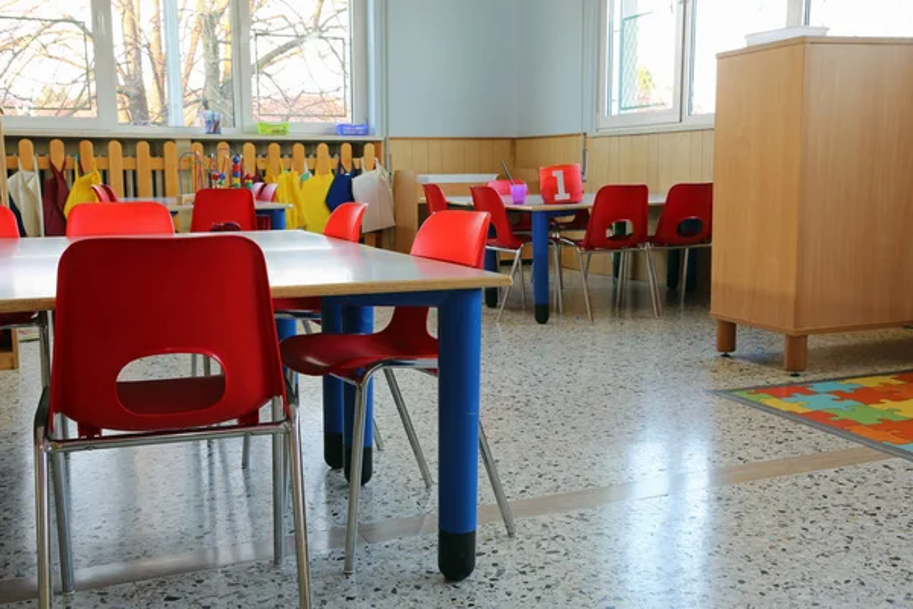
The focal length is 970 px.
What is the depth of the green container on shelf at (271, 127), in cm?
765.6
